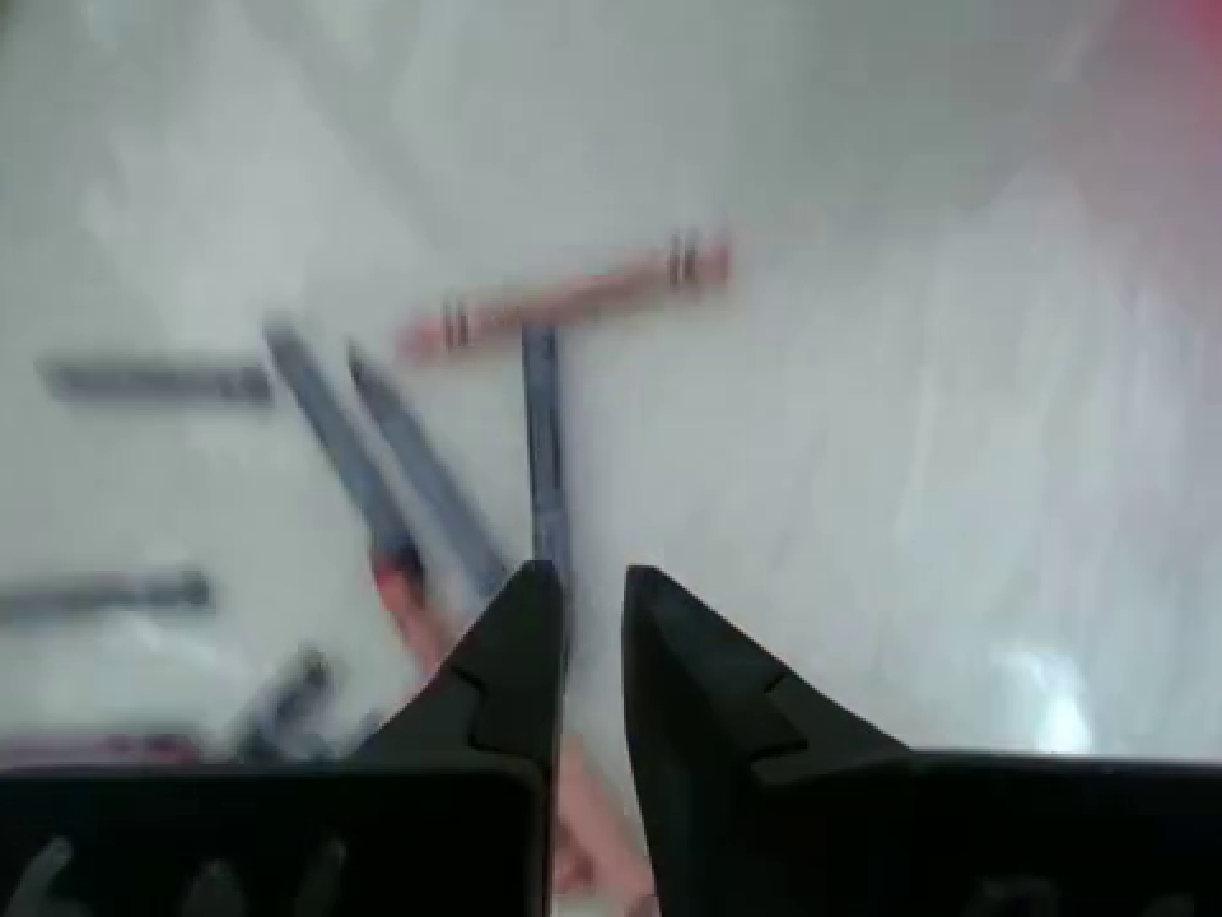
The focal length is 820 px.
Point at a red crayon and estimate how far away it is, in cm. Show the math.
Position in the image: (686, 268)
Opposite edges: (402, 336), (728, 254)
Span in the image = sqrt((728 - 402)**2 + (336 - 254)**2) = 336 px
True span ~ 9.8 cm
Distance = focal length * true span / span in the image = 820 * 9.8 / 336 = 23.9 cm
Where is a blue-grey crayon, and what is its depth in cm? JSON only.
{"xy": [543, 390], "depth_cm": 23.2}
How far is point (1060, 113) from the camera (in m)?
0.214
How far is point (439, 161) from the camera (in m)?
0.271
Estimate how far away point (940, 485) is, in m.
0.205
